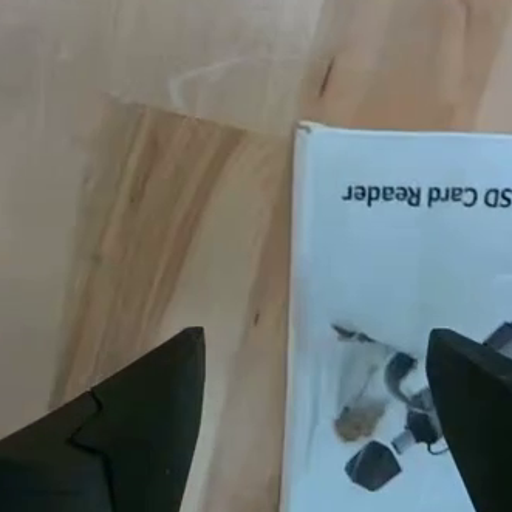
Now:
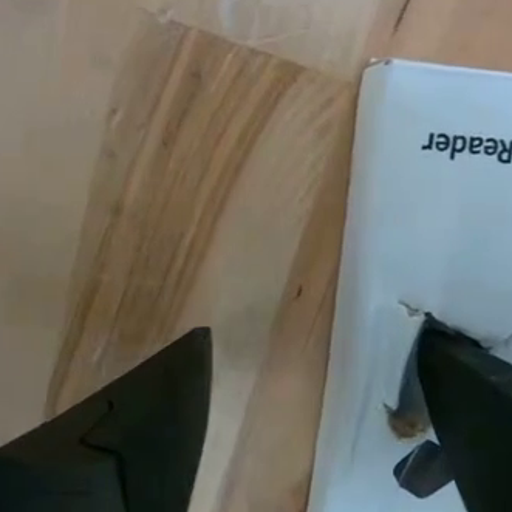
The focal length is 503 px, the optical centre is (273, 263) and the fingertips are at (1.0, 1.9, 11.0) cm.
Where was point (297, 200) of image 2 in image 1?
[249, 241]
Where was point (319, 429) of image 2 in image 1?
[284, 433]
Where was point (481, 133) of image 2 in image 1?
[392, 183]
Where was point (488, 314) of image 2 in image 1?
[410, 328]
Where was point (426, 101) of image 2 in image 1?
[345, 160]
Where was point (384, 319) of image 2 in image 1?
[326, 340]
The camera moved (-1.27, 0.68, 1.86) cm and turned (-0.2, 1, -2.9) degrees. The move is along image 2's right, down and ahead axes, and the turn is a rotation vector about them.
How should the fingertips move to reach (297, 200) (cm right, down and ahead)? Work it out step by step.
In image 1: (249, 241)
Lens distortion: small
Without the rotation = (249, 241) rotated by (0.2, -1, 2.9) degrees = (241, 238)
Disparity in x = 241 - 297 = -56 px
Pixels from centre = 241 - 273 = -32 px
Depth = (focal length * move right - pixels from centre * move ahead) / disparity = (503 * (-1.27) - (-32) * 1.86) / (-56) = (-638.81 - (-59.52)) / (-56) = -579.29 / (-56) = 10.3 cm
Right of the camera = (x - centre x) * depth / focal length = (297 - 273) * 10.3 / 503 = 0.5 cm
Down from the camera = (y - centre y) * depth / focal length = (200 - 263) * 10.3 / 503 = -1.3 cm
From the fingertips = (right, down, depth) - fingertips = (0.5, -1.3, 10.3) - (1.0, 1.9, 11.0) = (-0.5, -3.2, -0.7) cm
Between the fingers? no
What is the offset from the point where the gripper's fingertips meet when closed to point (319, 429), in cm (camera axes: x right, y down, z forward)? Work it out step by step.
In image 1: (284, 433)
Lens distortion: small
Without the rotation = (284, 433) rotated by (0.2, -1, 2.9) degrees = (267, 431)
Disparity in x = 267 - 319 = -52 px
Pixels from centre = 267 - 273 = -6 px
Depth = (focal length * move right - pixels from centre * move ahead) / disparity = (503 * (-1.27) - (-6) * 1.86) / (-52) = (-638.81 - (-11.16)) / (-52) = -627.65 / (-52) = 12.1 cm
Right of the camera = (x - centre x) * depth / focal length = (319 - 273) * 12.1 / 503 = 1.1 cm
Down from the camera = (y - centre y) * depth / focal length = (429 - 263) * 12.1 / 503 = 4.0 cm
From the fingertips = (right, down, depth) - fingertips = (1.1, 4.0, 12.1) - (1.0, 1.9, 11.0) = (0.1, 2.1, 1.1) cm
Between the fingers? no
